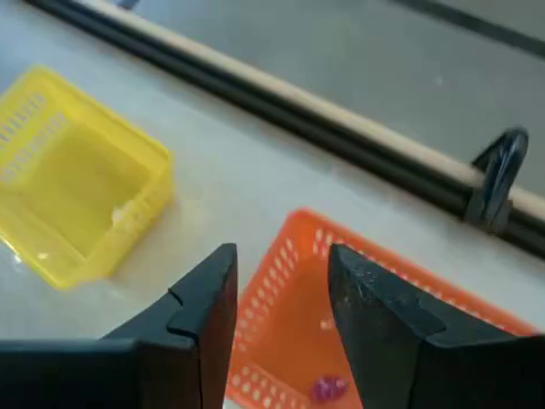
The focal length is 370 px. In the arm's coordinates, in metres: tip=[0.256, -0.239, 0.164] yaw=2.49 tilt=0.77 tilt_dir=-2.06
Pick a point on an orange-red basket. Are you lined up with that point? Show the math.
Orange-red basket: at (287, 352)
Where the gripper would land if lowered vertically: (306, 320)
Gap right in the image ~ -0.014 m
Gap up in the image ~ -0.022 m
Image right, in the arm's axes = (cos(yaw), sin(yaw)) = (cos(2.49), sin(2.49)) = (-0.795, 0.606)
Image up, in the arm's axes = (-sin(yaw), cos(yaw)) = (-0.606, -0.795)
Move = gap right * image right + gap up * image up = -0.014 * (-0.795, 0.606) + (-0.022) * (-0.606, -0.795) = (0.024, 0.009) m
Target = tip + move = (0.256, -0.239) + (0.024, 0.009) = (0.280, -0.230) m
Length of the move = sqrt(0.024**2 + 0.009**2) = 0.026 m
Lined up (within 0.02 m)? 0.026 >= 0.02, so no
